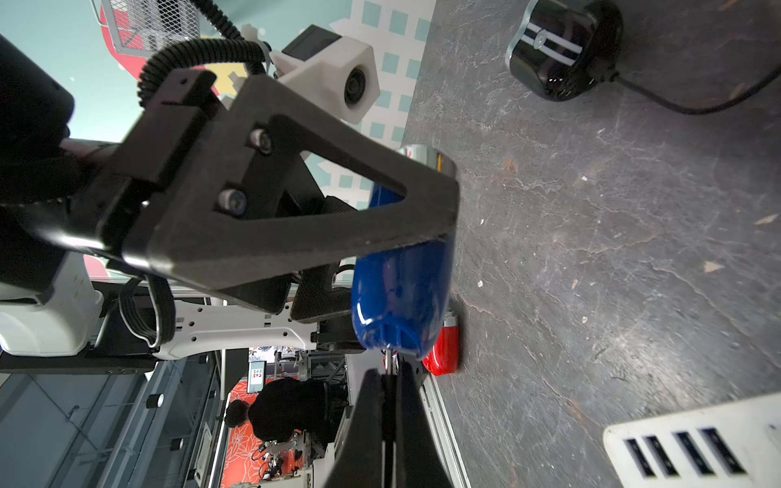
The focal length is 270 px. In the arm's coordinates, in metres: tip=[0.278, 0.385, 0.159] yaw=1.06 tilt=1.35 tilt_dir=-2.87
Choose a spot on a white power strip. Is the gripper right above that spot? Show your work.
White power strip: pixel (649, 443)
Spot straight below the gripper: (662, 374)
Offset right in the image ≈ 0.005 m (measured in the arm's xy plane; from this camera angle, the point appears left of the landing spot)
Offset up in the image ≈ -0.023 m
Image right, in the arm's axes = (cos(yaw), sin(yaw)) = (cos(1.06), sin(1.06)) = (0.489, 0.872)
Image up, in the arm's axes = (-sin(yaw), cos(yaw)) = (-0.872, 0.489)
Move = offset right × image right + offset up × image up = 0.005 × (0.489, 0.872) + (-0.023) × (-0.872, 0.489) = (0.023, -0.007) m
New position = tip + move = (0.278, 0.385) + (0.023, -0.007) = (0.301, 0.378) m
Distance to move = √(0.023² + (-0.007)²) = 0.024 m
Lined up (within 0.02 m)? 0.024 ≥ 0.02, so no
